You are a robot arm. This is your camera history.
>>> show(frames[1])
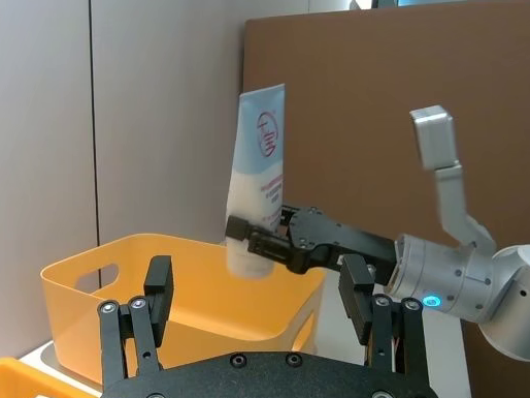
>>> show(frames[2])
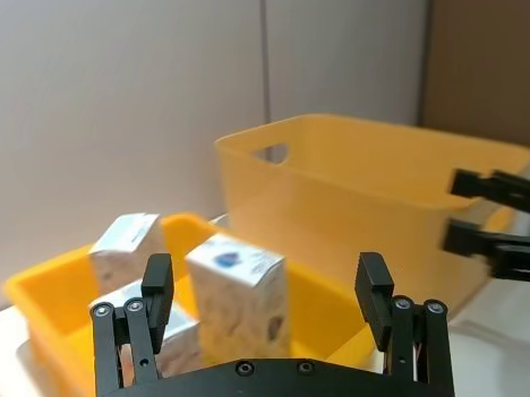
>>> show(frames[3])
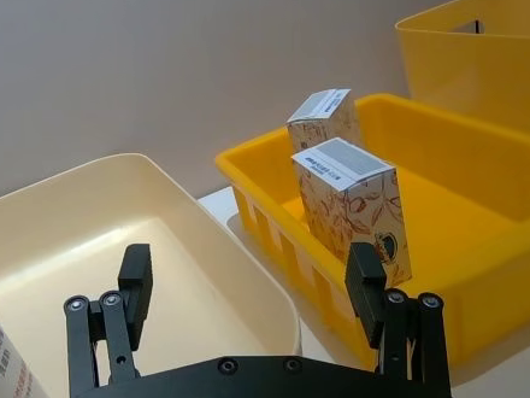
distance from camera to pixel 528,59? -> The range from the camera to pixel 528,59 is 37.8 centimeters.
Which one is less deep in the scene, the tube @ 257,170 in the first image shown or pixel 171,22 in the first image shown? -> Between the tube @ 257,170 in the first image shown and pixel 171,22 in the first image shown, the lens is nearest to the tube @ 257,170 in the first image shown.
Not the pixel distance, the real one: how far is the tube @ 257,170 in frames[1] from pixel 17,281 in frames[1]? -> The Euclidean distance from the tube @ 257,170 in frames[1] to pixel 17,281 in frames[1] measures 34.1 centimeters.
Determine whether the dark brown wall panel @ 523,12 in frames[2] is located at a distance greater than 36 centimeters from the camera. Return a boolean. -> true
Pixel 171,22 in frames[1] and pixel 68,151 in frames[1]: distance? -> Measured point to point, pixel 171,22 in frames[1] and pixel 68,151 in frames[1] are 29.3 centimeters apart.
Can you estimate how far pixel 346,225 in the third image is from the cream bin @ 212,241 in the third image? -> A string stretched from the cream bin @ 212,241 in the third image to pixel 346,225 in the third image would measure 9.7 centimeters.
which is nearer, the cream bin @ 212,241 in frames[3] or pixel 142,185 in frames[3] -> The nearer to the camera, of the cream bin @ 212,241 in frames[3] and pixel 142,185 in frames[3], is the cream bin @ 212,241 in frames[3].
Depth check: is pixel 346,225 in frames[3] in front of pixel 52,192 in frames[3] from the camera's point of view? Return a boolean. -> true
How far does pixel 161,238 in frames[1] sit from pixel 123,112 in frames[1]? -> The distance from pixel 123,112 in frames[1] to pixel 161,238 in frames[1] is 19.5 centimeters.
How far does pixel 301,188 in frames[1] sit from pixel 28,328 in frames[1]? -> The Euclidean distance from pixel 28,328 in frames[1] to pixel 301,188 in frames[1] measures 59.0 centimeters.
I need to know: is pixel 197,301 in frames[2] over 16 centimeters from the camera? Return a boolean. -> true
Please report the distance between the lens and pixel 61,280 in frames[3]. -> The depth of pixel 61,280 in frames[3] is 42.5 centimeters.
